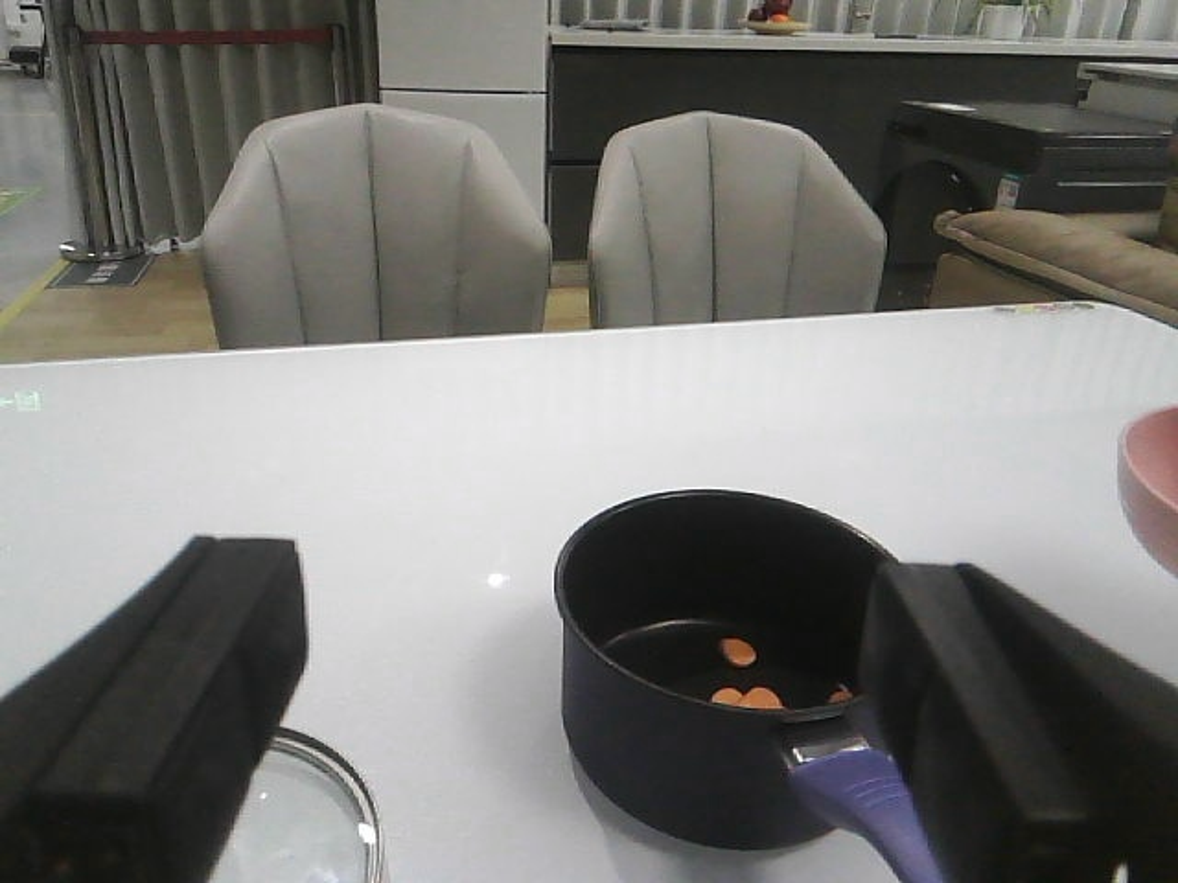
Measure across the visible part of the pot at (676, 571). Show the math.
Real size ≈ 17.3 cm
Edge pixels: (706, 492), (757, 847)
Apparent size = sqrt((757 - 706)^2 + (847 - 492)^2) = 359 px
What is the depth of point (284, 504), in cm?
63.3
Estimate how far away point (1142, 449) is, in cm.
45.6
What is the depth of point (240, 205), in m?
1.222
